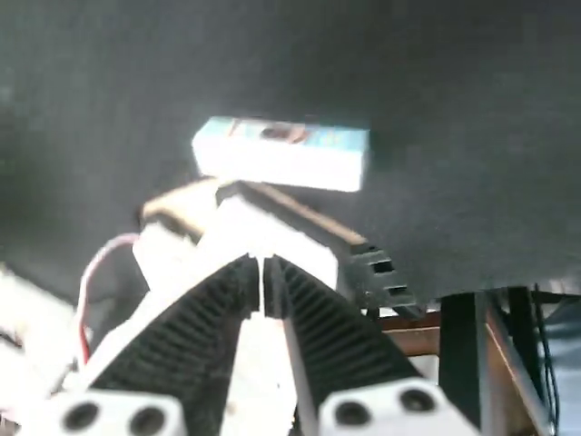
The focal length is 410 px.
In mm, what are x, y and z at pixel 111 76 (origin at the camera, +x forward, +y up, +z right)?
(156, 51, -66)

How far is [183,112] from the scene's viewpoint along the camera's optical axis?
0.516 ft

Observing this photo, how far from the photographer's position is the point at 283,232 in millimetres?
180

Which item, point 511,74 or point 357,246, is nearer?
point 511,74

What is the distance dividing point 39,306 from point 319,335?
32.4 centimetres

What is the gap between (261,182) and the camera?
6.63 inches

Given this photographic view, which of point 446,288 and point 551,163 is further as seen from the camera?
point 446,288

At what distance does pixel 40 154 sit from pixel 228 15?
0.130 meters

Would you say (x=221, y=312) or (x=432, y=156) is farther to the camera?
(x=432, y=156)

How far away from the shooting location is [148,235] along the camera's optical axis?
213 millimetres

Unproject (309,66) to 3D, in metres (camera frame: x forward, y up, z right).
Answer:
(0.130, 0.046, 0.008)

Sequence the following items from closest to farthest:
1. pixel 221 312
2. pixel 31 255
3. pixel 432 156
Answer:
1. pixel 221 312
2. pixel 432 156
3. pixel 31 255

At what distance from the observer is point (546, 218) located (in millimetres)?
141

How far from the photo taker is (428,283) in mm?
183

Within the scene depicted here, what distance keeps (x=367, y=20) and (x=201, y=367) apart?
0.327 ft

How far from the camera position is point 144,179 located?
19.2 cm

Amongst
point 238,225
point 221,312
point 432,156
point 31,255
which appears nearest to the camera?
point 221,312

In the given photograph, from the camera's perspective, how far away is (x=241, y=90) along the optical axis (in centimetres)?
14.3

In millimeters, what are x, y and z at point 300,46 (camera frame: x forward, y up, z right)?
(127, 50, 5)

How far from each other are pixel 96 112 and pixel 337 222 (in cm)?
11.0

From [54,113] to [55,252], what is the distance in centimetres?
12.4

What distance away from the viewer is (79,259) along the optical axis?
0.267m

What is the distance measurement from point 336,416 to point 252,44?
4.23 inches
